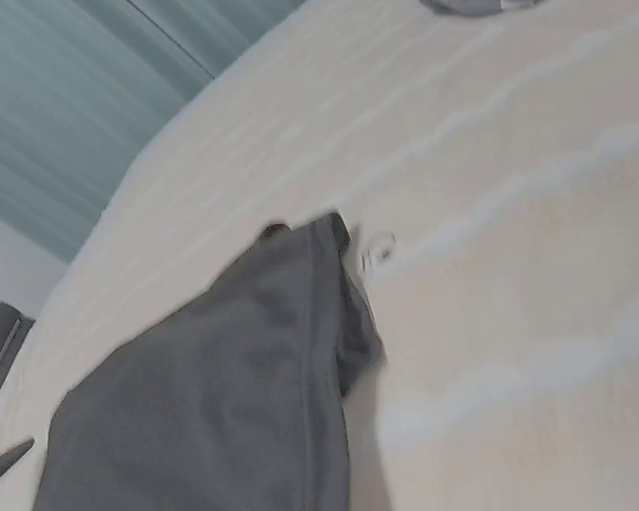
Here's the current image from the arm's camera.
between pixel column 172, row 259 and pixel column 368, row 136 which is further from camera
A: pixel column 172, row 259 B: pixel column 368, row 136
A: pixel column 172, row 259

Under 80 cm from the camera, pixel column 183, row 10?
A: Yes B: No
B: No

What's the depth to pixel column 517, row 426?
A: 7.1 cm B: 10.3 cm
B: 10.3 cm

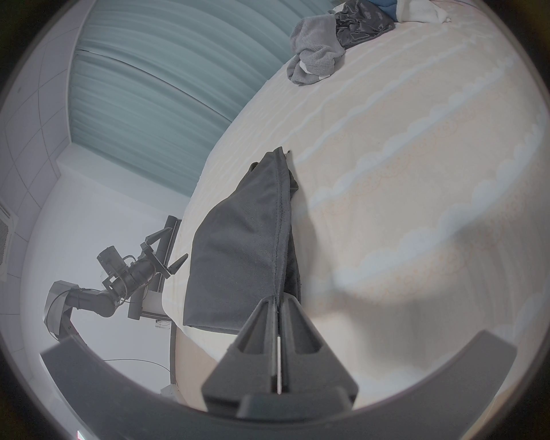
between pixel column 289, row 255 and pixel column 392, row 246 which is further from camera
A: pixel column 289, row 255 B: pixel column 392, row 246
A: pixel column 289, row 255

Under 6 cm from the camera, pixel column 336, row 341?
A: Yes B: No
B: No

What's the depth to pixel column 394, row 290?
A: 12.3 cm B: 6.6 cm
B: 6.6 cm

